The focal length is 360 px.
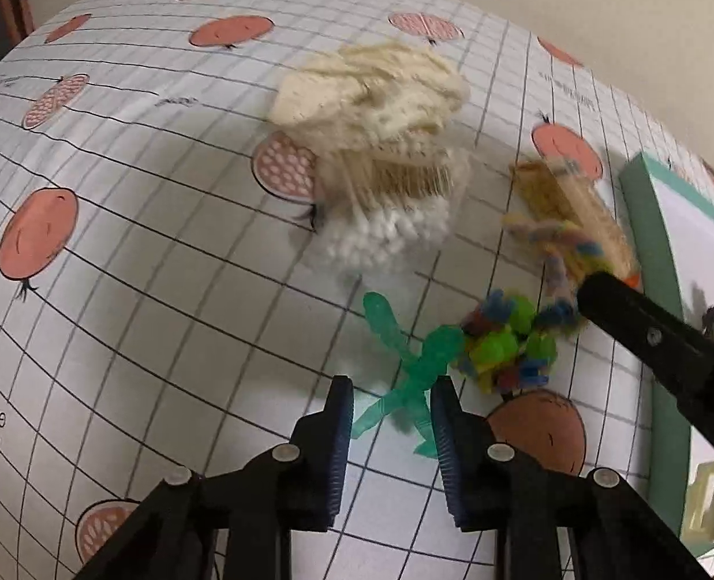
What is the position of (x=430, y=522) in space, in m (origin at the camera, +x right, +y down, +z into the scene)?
(0.028, 0.095, 0.121)

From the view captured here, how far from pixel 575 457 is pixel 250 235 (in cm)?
19.2

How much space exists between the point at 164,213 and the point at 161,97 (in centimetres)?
10.4

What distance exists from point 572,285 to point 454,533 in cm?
11.3

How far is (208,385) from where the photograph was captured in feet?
0.433

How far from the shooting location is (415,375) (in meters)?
0.131

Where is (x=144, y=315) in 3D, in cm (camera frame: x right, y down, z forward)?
(-9.6, 1.1, 13.8)

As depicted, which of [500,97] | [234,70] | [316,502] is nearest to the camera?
[316,502]

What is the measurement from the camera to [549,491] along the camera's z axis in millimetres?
59

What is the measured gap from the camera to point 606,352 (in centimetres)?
16.1

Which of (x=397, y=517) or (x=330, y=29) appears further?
(x=330, y=29)

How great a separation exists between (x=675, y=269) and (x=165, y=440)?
288 millimetres

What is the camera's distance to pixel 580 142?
23.0 cm

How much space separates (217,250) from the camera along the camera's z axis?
0.506ft

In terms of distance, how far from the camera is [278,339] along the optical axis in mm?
143

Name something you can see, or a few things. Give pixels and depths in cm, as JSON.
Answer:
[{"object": "worktop", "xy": [159, 304], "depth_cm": 14.1}]

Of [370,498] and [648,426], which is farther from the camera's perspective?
[648,426]

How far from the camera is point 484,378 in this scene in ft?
0.457
